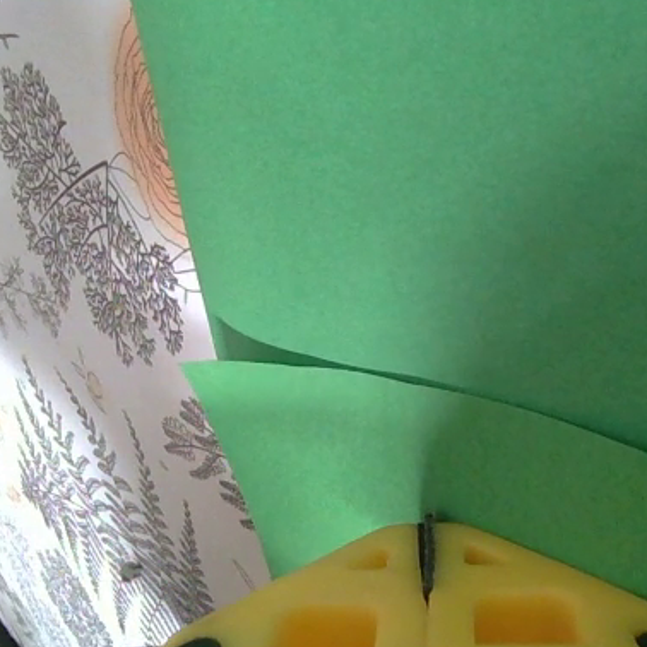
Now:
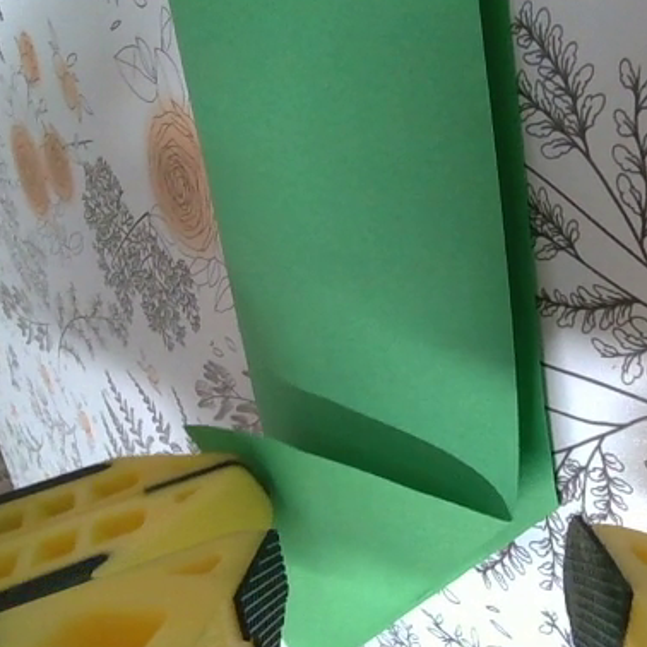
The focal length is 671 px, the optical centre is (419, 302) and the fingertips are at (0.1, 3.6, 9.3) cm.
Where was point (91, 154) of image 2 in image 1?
[15, 57]
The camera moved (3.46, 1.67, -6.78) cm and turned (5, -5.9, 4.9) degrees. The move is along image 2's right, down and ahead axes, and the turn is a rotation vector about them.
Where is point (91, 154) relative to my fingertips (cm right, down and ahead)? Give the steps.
In image 1: (15, 57)
Lens distortion: small
Corrected for the turn = (15, 57) rotated by (-5, 5.9, -4.9) degrees = (97, 162)
Disparity in y = 162 - 154 = 8 px, too small to triangulate
Depth ≈ 22.8 cm
Right of the camera ≈ -11.3 cm
Down from the camera ≈ -5.1 cm
From the fingertips = (right, down, depth) - fingertips = (-11.3, -5.1, 22.8) - (0.1, 3.6, 9.3) = (-11.4, -8.7, 13.5) cm
Would the fingertips close on that exact spot? no
